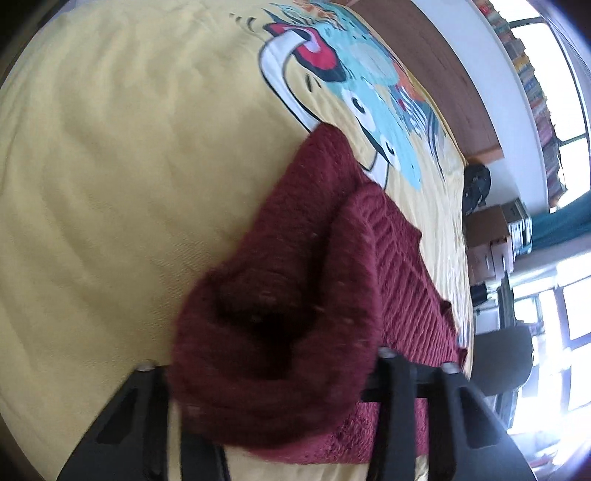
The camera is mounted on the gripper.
- which nearer point (317, 71) or point (418, 171): point (317, 71)
- point (426, 175) distance from viewpoint: 556 millimetres
- more distant: point (233, 168) or point (482, 187): point (482, 187)
- more distant: point (245, 198) or point (389, 102): point (389, 102)
- spatial distance point (317, 71) to point (426, 175): 441 millimetres
